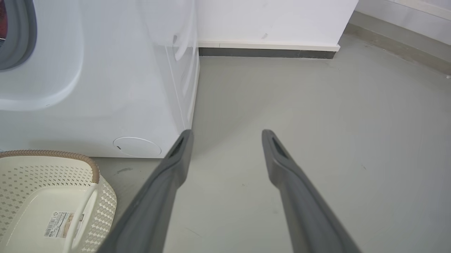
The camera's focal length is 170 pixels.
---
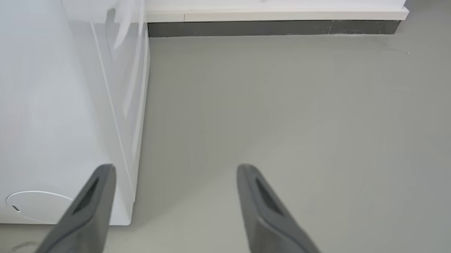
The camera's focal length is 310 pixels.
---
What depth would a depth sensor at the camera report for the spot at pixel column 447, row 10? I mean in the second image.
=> Close to 1.084 metres.
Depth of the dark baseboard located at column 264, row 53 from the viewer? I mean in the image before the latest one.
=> The depth is 0.855 metres.
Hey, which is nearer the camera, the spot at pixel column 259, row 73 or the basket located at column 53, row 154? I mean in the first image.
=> Going with the basket located at column 53, row 154.
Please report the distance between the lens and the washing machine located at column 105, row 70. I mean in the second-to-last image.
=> Somewhere near 0.256 metres.
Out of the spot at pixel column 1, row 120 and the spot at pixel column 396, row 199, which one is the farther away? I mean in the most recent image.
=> the spot at pixel column 396, row 199
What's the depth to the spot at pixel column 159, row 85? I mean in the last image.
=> I'd say 0.740 metres.
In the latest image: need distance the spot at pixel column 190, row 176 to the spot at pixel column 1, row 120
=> About 0.355 metres apart.
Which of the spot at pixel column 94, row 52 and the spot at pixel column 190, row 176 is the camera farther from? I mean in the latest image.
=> The farther one is the spot at pixel column 190, row 176.
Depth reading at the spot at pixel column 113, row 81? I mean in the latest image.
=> I'd say 0.360 metres.
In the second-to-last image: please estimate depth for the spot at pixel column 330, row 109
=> The camera is 0.670 metres from the spot at pixel column 330, row 109.
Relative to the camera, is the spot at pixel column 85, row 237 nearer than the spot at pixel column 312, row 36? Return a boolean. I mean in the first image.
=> True
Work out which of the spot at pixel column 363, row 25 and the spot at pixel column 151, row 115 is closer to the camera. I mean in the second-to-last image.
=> I'd say the spot at pixel column 151, row 115.
